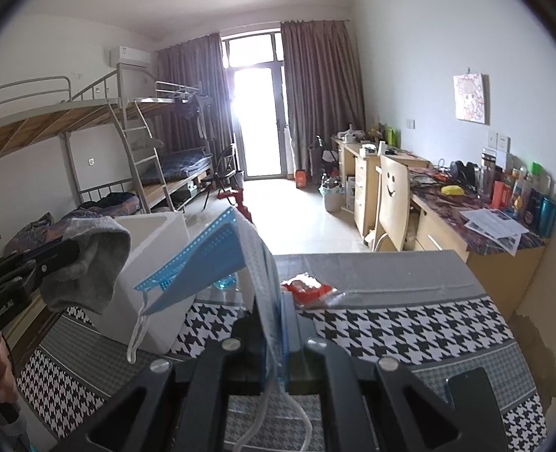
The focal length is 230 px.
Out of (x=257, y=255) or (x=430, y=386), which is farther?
(x=430, y=386)

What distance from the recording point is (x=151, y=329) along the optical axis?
258 millimetres

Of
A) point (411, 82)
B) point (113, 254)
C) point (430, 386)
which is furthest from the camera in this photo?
point (411, 82)

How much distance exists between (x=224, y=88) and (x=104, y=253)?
3.800 metres

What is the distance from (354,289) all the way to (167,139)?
163.72 inches

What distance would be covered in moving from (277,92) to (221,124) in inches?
40.92

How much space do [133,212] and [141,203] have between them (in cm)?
14.7

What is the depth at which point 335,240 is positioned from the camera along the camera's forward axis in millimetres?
2031

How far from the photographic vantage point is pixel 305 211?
104.29 inches

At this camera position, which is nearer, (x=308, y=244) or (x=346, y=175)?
(x=308, y=244)

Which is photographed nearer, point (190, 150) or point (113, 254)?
point (113, 254)

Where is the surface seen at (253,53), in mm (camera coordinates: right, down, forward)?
(-382, -2869, 3056)

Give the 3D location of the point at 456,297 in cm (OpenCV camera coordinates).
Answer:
(33.8, 12.7, 32.9)

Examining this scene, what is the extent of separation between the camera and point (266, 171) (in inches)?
154.43

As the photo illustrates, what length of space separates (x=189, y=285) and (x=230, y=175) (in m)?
3.003

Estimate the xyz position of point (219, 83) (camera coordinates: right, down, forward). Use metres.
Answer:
(-0.903, -2.293, 3.130)

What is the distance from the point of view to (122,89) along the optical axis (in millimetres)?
1425

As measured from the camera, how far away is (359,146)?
223.4cm

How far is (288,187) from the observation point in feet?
11.300

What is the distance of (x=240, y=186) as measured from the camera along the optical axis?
137.38 inches

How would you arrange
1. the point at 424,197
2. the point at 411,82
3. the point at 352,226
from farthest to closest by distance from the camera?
1. the point at 352,226
2. the point at 411,82
3. the point at 424,197

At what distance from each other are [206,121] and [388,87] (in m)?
2.645

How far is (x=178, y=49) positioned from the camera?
2.862m
